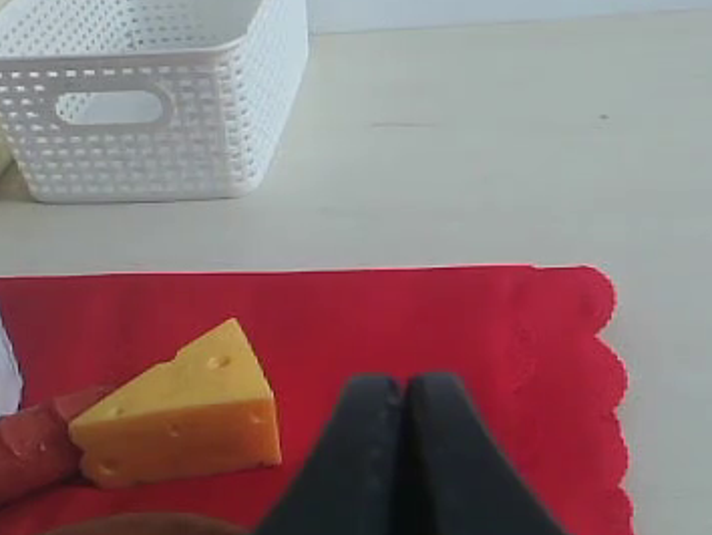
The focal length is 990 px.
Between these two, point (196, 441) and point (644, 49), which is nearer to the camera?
point (196, 441)

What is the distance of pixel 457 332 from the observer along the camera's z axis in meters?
0.407

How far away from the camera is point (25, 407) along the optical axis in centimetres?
40.3

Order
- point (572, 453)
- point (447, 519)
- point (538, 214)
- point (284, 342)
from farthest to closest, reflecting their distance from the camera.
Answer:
point (538, 214) > point (284, 342) > point (572, 453) > point (447, 519)

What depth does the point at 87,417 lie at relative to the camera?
0.355 metres

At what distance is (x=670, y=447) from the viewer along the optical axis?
0.361m

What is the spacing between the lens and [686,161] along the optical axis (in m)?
0.508

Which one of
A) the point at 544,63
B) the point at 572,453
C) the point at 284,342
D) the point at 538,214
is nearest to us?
the point at 572,453

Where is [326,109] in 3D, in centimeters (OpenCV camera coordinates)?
(-1.8, -9.5, 59.4)

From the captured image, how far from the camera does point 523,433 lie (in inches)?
14.41

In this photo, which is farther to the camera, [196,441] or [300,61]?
[300,61]

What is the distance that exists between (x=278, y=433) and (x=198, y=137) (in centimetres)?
18.0

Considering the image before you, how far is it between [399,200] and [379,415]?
1.334 ft

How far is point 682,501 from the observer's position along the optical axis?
342 millimetres

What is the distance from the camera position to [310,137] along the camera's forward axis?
0.569 metres

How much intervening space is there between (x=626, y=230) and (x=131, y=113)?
0.812 ft

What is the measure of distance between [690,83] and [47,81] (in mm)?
362

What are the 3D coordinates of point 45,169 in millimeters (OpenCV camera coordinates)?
(-162, -51, 524)

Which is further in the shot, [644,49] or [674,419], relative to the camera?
[644,49]

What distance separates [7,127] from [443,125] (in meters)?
0.234

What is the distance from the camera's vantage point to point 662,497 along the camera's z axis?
0.345m

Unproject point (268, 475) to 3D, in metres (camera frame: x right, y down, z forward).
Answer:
(-0.031, 0.073, 0.364)

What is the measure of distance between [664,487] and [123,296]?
0.240 m
